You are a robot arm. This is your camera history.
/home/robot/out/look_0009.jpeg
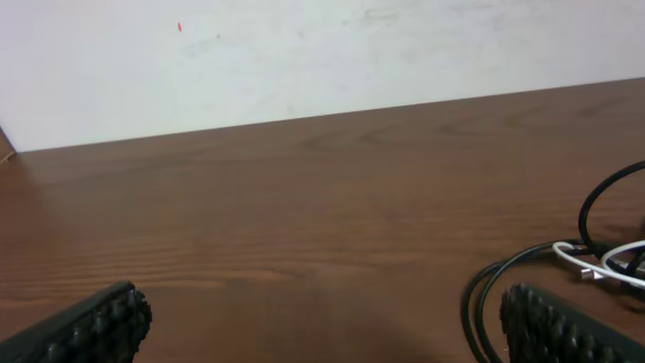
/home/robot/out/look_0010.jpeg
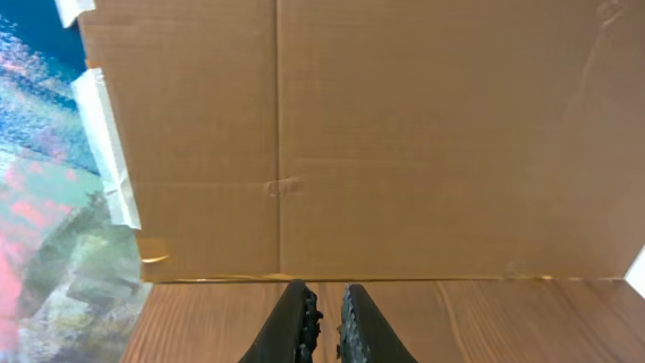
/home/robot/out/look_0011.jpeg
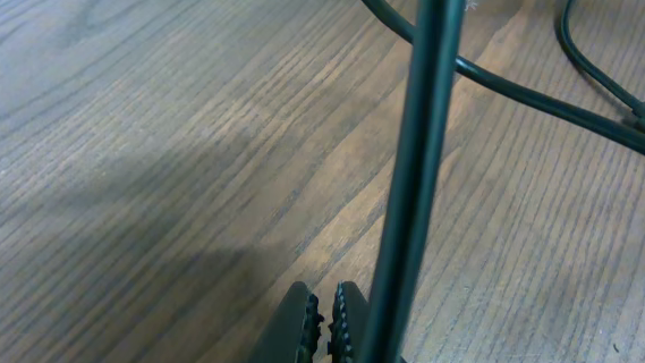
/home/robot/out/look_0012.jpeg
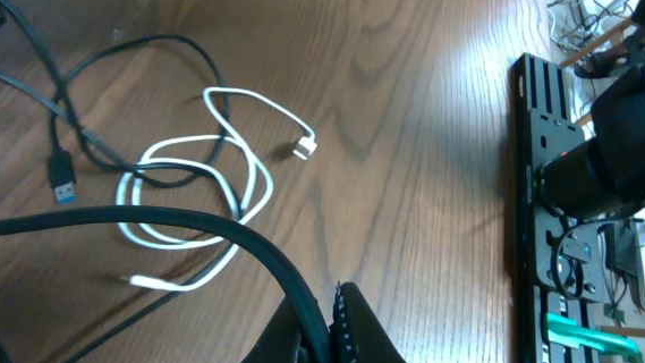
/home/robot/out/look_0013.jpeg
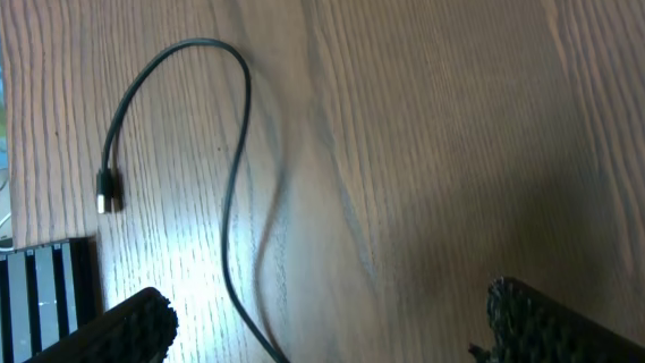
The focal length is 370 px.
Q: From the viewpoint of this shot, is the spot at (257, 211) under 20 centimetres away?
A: nope
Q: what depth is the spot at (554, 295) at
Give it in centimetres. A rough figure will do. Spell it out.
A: twenty-six centimetres
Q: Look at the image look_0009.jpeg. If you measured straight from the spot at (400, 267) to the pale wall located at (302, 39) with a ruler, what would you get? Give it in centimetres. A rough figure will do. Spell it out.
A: thirty-eight centimetres
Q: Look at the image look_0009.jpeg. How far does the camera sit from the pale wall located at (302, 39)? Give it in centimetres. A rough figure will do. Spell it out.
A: fifty-four centimetres
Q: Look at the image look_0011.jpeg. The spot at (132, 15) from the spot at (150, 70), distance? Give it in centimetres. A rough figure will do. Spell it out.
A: six centimetres
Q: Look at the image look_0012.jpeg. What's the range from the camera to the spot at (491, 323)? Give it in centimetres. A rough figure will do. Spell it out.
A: thirty-one centimetres
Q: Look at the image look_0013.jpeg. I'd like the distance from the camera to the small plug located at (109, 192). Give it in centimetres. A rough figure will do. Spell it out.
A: twenty-eight centimetres
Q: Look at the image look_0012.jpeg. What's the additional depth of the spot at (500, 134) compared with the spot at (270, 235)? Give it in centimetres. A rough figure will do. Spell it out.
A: eleven centimetres
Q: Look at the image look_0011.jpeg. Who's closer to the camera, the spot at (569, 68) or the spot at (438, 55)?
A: the spot at (438, 55)
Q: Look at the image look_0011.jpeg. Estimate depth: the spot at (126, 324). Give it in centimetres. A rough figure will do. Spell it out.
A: fifteen centimetres
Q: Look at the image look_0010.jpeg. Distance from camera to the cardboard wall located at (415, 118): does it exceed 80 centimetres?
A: nope
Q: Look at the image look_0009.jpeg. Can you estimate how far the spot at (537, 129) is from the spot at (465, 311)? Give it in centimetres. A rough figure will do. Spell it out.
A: thirty-two centimetres
